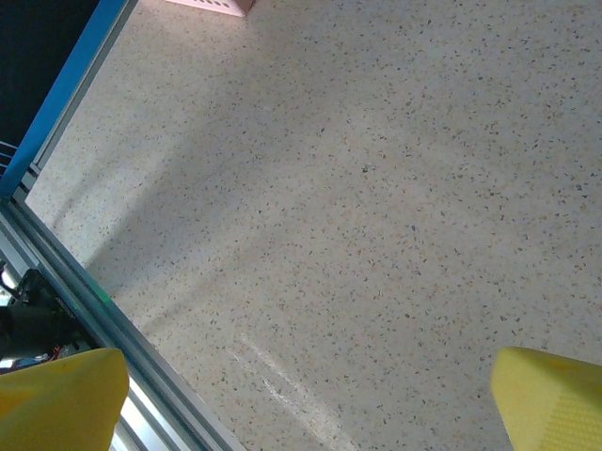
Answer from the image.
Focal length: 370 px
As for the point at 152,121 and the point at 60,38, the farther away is the point at 60,38.
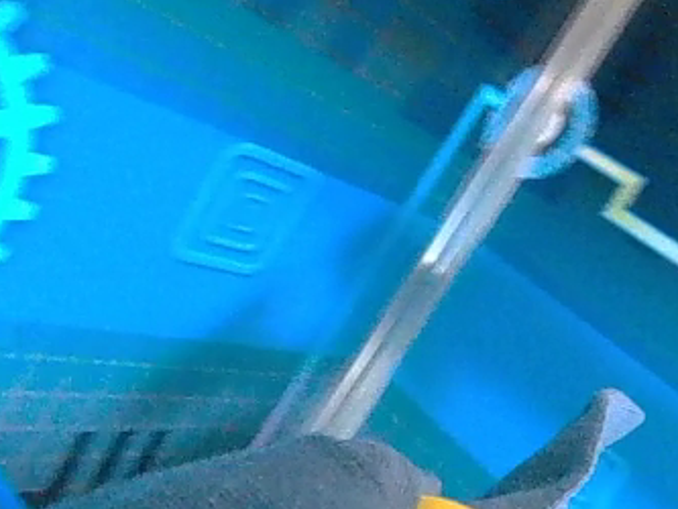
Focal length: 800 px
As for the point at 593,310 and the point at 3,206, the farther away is the point at 593,310.
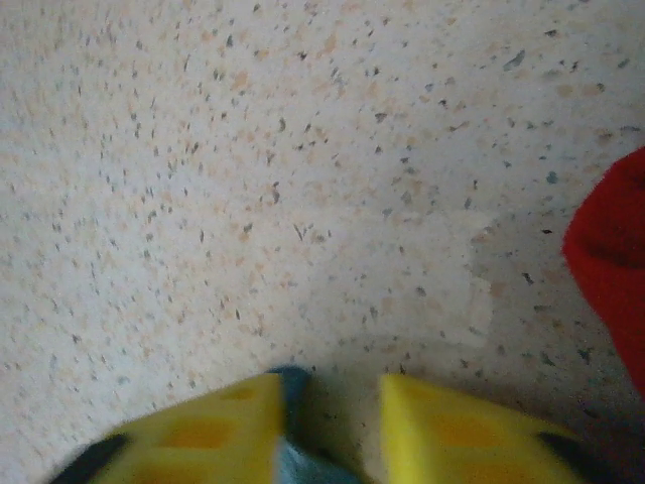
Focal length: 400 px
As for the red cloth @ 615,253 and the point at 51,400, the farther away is the point at 51,400.
